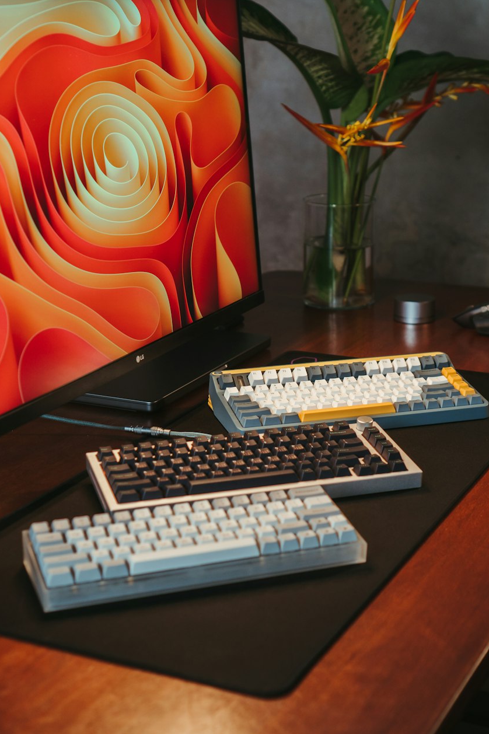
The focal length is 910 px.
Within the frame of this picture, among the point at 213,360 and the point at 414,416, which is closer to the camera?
the point at 414,416

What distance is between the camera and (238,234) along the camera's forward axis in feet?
4.14

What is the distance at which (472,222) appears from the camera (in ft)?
5.51

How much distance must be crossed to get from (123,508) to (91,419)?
311 mm

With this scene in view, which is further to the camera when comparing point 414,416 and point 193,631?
point 414,416

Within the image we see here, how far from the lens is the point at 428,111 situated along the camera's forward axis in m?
1.66

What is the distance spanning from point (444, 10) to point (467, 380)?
78 centimetres

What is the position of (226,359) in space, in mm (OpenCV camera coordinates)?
(-25, -10, 1219)

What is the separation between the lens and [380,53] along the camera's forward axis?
1.38 m

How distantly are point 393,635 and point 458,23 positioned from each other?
4.14 ft

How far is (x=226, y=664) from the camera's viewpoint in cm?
61

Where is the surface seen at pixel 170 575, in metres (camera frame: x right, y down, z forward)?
(-0.06, 0.16, 0.68)

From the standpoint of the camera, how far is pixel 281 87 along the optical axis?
70.6 inches

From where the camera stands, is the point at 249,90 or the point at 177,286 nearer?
the point at 177,286

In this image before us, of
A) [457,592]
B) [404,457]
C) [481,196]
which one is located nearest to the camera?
[457,592]

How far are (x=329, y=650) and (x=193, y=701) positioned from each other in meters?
0.11

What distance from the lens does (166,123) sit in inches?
42.8

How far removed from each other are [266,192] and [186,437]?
38.7 inches

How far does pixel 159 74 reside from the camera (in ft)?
3.51

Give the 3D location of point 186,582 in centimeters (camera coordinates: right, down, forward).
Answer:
(-4, 16, 69)

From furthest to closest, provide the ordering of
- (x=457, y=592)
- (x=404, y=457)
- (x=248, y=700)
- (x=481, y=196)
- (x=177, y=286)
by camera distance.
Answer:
(x=481, y=196)
(x=177, y=286)
(x=404, y=457)
(x=457, y=592)
(x=248, y=700)

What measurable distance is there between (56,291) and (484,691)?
1.10 meters

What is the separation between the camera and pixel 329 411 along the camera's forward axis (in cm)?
99
